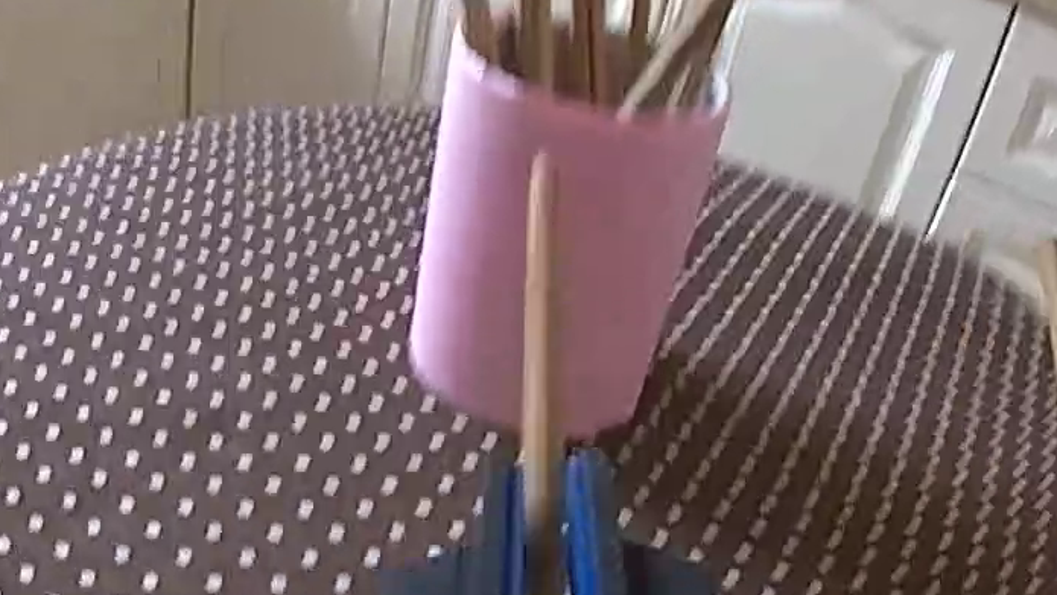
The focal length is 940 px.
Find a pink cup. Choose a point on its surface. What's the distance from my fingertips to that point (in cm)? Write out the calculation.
Where the fingertips would meet: pixel (532, 492), depth ~ 13.1 cm
Pink cup: pixel (631, 181), depth ~ 24.4 cm
Ahead = object depth - fingertip depth = 24.4 - 13.1 = 11.3 cm
Right of the fingertips ~ 2.6 cm
Down from the fingertips ~ -5.2 cm
Straight-line distance = sqrt(ahead**2 + right**2 + down**2) = sqrt(11.3**2 + 2.6**2 + (-5.2)**2) = 12.7 cm
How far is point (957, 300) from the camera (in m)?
0.40
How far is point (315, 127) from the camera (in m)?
0.43
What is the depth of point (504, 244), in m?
0.25
